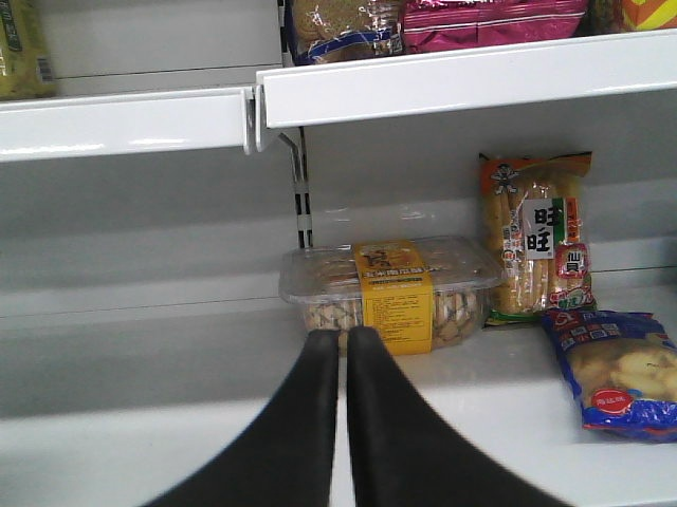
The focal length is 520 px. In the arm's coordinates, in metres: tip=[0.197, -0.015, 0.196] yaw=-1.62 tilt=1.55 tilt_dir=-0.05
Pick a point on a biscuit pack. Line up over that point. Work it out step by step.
Biscuit pack: at (391, 297)
Where the gripper would land: below the image
Gap right in the image ≈ 0.045 m
Gap up in the image ≈ 0.375 m
Image right, in the arm's axes = (cos(yaw), sin(yaw)) = (cos(-1.62), sin(-1.62)) = (-0.049, -0.999)
Image up, in the arm's axes = (-sin(yaw), cos(yaw)) = (0.999, -0.049)
Move = gap right * image right + gap up * image up = 0.045 * (-0.049, -0.999) + 0.375 * (0.999, -0.049) = (0.372, -0.063) m
Goal = tip + move = (0.197, -0.015) + (0.372, -0.063) = (0.569, -0.078) m
Length of the move = sqrt(0.372^2 + (-0.063)^2) = 0.377 m
Lined up to begin with (within 0.02 m)? 0.377 >= 0.02, so no
